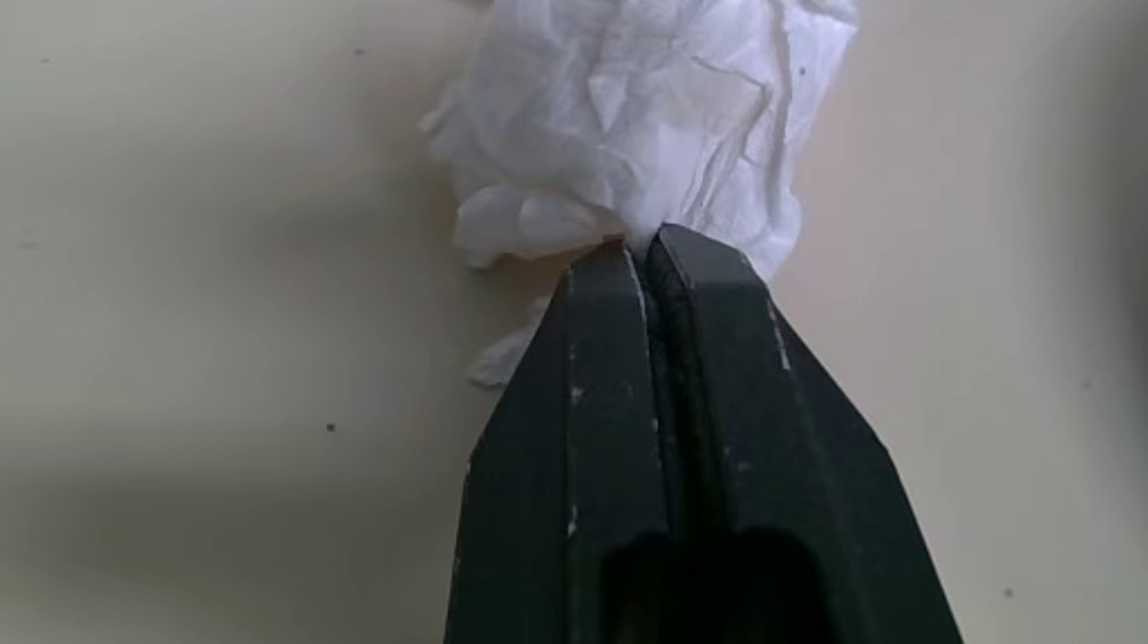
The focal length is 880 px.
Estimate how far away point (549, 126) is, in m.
0.10
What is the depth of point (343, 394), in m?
0.11
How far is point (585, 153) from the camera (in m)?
0.10
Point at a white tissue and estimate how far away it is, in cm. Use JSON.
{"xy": [656, 61], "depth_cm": 10.2}
